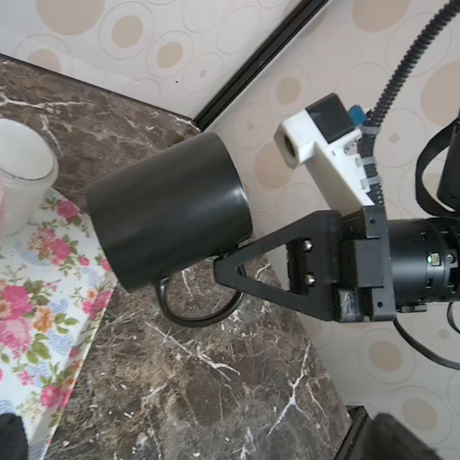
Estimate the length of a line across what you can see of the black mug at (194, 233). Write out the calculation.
Real size ≈ 9.6 cm
Edges: (112, 270), (249, 209)
Size in the image = √((249 − 112)² + (270 − 209)²) = 150 px
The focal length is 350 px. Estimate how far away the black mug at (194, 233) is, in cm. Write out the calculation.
Distance from the camera = focal length × real size ÷ size in the image = 350 × 9.6 ÷ 150 = 22.4 cm
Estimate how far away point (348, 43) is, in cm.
70.8
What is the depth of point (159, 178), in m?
0.22
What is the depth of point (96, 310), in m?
0.39
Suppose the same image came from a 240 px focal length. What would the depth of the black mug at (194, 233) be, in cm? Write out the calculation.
Distance from the camera = focal length × real size ÷ size in the image = 240 × 9.6 ÷ 150 = 15.4 cm
